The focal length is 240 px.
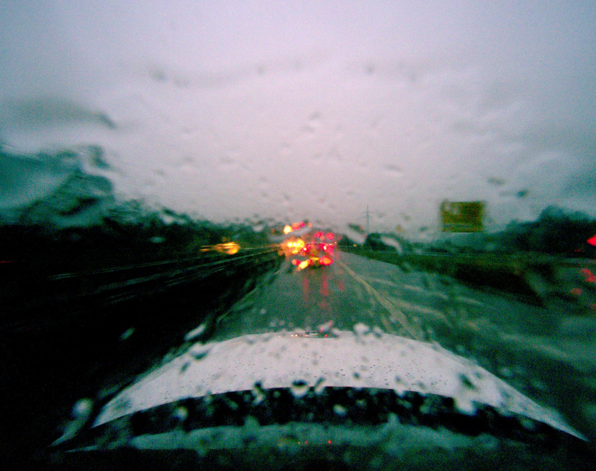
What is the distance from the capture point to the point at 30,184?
24.1m

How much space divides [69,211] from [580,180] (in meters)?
41.2

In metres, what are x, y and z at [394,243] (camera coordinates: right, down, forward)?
(6.85, 0.56, 16.92)

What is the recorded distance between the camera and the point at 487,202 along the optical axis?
13274mm

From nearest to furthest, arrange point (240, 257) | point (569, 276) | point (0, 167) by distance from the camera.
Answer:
point (569, 276) < point (240, 257) < point (0, 167)

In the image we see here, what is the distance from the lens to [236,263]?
10.4 meters

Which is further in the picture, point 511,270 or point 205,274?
point 511,270

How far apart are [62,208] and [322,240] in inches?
1168

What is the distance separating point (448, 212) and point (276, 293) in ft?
39.0

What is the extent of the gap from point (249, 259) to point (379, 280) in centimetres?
609

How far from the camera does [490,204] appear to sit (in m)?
13.2

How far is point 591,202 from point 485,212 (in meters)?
7.76

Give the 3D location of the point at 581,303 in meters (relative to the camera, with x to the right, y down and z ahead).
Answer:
(7.60, 1.81, 6.05)

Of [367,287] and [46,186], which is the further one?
[46,186]

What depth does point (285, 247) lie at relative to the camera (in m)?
25.1

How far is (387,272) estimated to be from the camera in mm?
17031

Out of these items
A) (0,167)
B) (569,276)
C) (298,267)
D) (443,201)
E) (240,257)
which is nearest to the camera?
(569,276)

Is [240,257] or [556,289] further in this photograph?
[240,257]

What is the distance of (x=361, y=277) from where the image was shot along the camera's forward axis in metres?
9.64

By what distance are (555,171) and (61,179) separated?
34148 mm

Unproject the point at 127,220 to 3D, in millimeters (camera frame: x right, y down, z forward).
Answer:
(-16162, -1356, 24278)

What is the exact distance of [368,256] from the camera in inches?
898

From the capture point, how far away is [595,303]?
19.4ft
